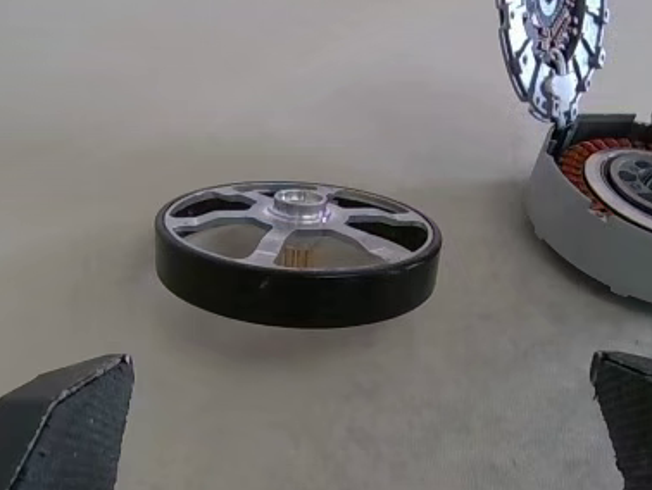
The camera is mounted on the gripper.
Find the distance between pixel [264, 451] and the camera.
A. 33.8 centimeters
B. 7.8 centimeters
C. 70.3 centimeters
D. 16.3 centimeters
D.
what depth is pixel [411, 480] at
A. 32.7 centimeters
B. 23.1 centimeters
C. 16.3 centimeters
C.
How far is pixel [275, 382] from where the picture was taken?
A. 12.5 centimeters
B. 18.1 centimeters
B.
